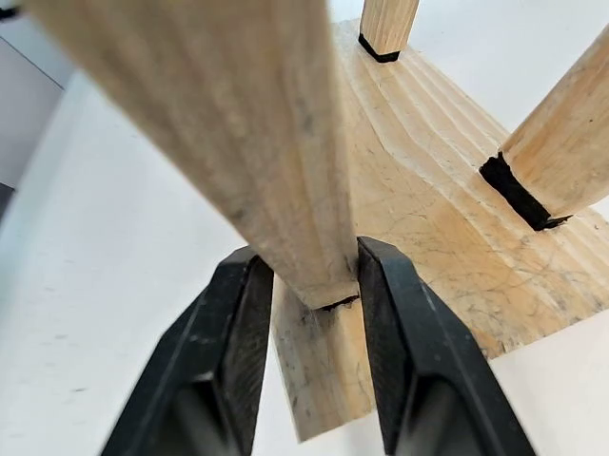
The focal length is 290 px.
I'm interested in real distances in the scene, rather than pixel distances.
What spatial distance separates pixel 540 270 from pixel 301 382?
103 millimetres

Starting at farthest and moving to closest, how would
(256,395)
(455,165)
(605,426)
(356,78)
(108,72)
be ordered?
(356,78)
(455,165)
(605,426)
(256,395)
(108,72)

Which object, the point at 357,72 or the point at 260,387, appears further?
the point at 357,72

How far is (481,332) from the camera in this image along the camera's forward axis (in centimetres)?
10.4

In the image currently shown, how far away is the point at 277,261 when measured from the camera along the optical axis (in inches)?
2.82

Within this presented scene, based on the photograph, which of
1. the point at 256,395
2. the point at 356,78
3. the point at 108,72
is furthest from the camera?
the point at 356,78

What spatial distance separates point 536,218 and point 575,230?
1.7cm

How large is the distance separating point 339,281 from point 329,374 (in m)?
0.04

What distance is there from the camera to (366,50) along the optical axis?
0.23 meters

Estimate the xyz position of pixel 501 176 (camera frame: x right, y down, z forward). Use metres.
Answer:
(0.086, -0.028, 0.131)

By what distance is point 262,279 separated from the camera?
0.08 meters

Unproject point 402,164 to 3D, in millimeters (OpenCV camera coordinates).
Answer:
(48, -39, 153)

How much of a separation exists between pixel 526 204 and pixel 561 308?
0.144 ft

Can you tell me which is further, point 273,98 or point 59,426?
point 59,426

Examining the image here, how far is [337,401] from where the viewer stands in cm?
10.1

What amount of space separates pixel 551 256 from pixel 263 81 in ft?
0.43

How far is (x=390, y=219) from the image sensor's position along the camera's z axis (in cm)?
13.2

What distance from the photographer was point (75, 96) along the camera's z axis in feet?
1.06

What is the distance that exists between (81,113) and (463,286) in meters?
0.38

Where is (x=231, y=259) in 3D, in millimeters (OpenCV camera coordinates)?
(-20, 6, 75)

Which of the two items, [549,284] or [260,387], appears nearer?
[260,387]

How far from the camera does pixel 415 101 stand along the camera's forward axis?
0.19m

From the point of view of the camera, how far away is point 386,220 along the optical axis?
132 mm
